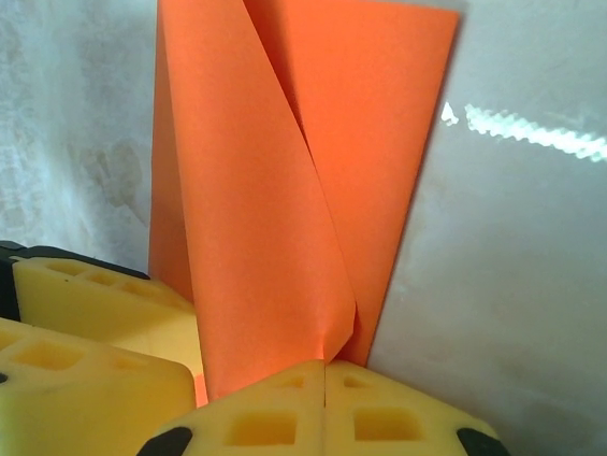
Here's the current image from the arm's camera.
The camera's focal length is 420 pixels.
Prompt: Lining up with the orange paper @ (301, 94) — what's the left/right and up/down move for the gripper? Give it in centimeters.
Response: 0.5 centimeters to the left, then 5.9 centimeters up

Prompt: How far must you still advance to be level with the orange paper @ (301, 94)? Give it in centimeters.
Response: Roughly 1.6 centimeters

